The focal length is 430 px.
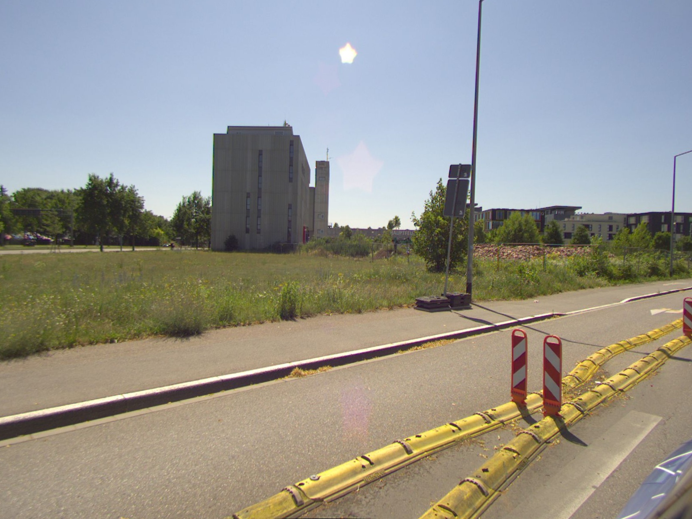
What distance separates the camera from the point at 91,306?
321 inches

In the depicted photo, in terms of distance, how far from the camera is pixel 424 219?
2458 centimetres

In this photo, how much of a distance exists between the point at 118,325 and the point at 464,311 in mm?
7416

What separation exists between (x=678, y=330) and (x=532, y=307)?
3221mm

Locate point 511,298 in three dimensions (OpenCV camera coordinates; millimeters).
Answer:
(5361, 1197, 14212)

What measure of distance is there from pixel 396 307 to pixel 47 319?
705 cm

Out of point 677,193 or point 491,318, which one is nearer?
point 491,318

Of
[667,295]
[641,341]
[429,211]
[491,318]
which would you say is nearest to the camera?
[641,341]

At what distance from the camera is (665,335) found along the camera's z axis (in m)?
8.43

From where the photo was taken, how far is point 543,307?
39.7ft

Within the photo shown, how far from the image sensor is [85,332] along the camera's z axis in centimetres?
588

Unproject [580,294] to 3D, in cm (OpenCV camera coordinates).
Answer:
(861, 123, 1629)

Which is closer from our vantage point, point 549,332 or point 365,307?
point 549,332

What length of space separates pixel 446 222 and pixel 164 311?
61.0 feet

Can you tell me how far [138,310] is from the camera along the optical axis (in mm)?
7112

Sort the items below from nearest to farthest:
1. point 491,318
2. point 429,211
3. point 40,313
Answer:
point 40,313, point 491,318, point 429,211

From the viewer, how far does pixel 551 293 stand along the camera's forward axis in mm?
16164

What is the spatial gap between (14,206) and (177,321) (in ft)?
303

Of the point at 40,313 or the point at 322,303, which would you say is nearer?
the point at 40,313

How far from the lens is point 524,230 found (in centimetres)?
7862

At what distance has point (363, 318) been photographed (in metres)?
8.58

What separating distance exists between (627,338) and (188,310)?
24.1ft

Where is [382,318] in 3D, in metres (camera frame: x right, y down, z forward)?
(0.73, 1.15, 8.75)
